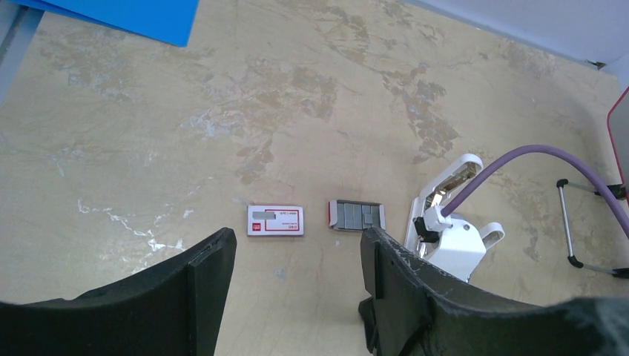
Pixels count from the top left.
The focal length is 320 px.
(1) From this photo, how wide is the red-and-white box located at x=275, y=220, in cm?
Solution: It measures about 3.7 centimeters.
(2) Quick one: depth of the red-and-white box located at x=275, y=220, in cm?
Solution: 39.2 centimeters.
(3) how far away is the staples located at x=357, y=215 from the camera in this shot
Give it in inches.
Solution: Somewhere near 17.2 inches.
